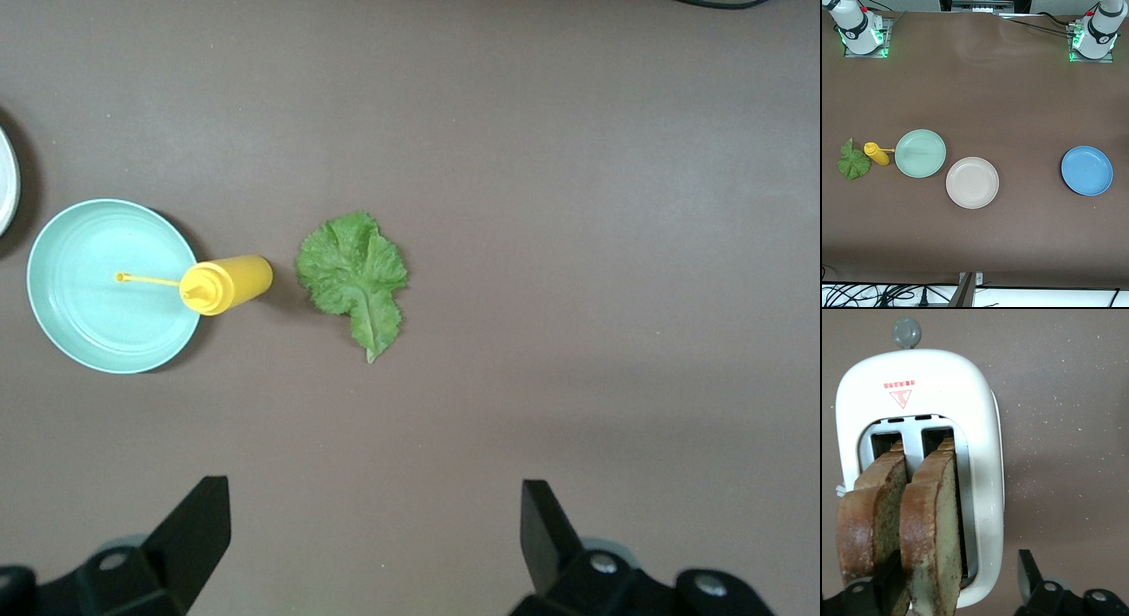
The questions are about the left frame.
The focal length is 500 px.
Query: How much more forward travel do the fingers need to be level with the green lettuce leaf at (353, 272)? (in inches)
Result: Something like 16 in.
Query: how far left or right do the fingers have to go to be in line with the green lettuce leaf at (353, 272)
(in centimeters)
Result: 5 cm to the left or so.
